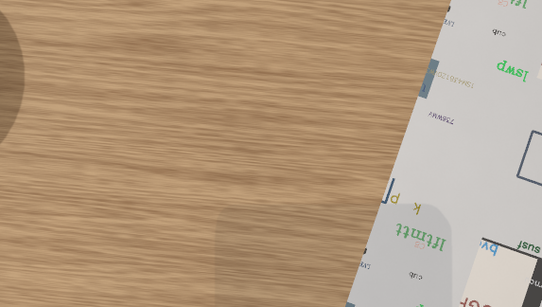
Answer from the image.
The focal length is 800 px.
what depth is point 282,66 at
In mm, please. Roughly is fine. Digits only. 375
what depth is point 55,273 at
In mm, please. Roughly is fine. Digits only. 377
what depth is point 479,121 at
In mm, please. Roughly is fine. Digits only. 368
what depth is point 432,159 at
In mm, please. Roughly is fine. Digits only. 368
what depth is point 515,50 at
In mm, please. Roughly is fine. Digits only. 368
